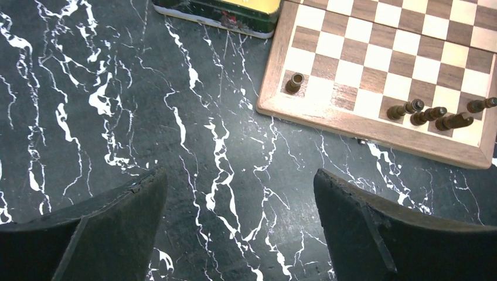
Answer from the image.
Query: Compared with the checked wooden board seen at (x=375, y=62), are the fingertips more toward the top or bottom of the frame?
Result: The fingertips are nearer the bottom of the frame than the checked wooden board seen at (x=375, y=62).
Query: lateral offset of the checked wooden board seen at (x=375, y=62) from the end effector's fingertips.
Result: It's 0.164 m to the right.
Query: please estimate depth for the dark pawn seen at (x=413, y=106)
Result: The dark pawn seen at (x=413, y=106) sits about 0.259 m away.
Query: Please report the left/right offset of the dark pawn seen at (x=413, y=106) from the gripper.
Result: Estimate: 0.178 m to the right.
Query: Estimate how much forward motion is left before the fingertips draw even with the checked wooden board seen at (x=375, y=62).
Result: The checked wooden board seen at (x=375, y=62) is 0.192 m ahead.
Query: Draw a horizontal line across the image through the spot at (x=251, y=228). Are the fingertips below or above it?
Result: In the image, the fingertips are above the spot at (x=251, y=228).
